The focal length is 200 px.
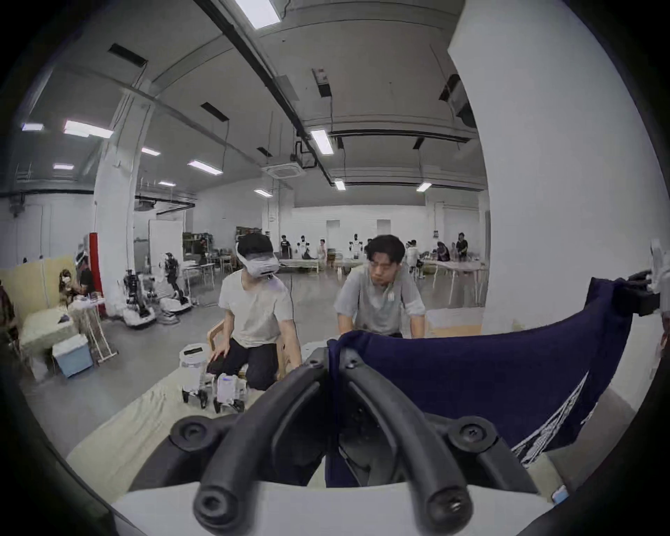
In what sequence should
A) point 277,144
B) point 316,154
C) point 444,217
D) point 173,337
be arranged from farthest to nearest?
point 444,217
point 277,144
point 316,154
point 173,337

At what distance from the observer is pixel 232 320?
46.33 inches

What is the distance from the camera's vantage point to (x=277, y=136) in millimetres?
5628

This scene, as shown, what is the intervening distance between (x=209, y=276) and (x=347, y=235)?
5.30m

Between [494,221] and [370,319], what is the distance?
1062 mm

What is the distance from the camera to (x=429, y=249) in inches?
291.14

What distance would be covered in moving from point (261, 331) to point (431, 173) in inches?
343.83

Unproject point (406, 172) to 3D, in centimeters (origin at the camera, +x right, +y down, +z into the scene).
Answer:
(301.4, -407.3, 744.4)

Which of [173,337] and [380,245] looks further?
[173,337]

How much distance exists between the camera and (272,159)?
4.67 m

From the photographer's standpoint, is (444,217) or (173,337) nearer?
(173,337)

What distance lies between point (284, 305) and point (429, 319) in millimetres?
2574

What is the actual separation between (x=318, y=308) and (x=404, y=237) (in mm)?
5088

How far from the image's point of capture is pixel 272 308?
1.12 meters

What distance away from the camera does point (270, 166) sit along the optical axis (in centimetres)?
463.2

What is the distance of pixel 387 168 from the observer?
24.761 feet

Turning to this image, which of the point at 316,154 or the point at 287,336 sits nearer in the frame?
the point at 287,336

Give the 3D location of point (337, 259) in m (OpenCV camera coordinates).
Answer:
(0.085, -0.354, 7.891)

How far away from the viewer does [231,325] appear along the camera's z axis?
45.96 inches

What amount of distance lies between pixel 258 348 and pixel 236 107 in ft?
20.16

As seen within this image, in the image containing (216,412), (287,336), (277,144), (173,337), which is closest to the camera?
(216,412)

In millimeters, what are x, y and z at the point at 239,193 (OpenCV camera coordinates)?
(-4303, -3373, 7888)

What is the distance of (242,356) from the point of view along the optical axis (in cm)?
110.9
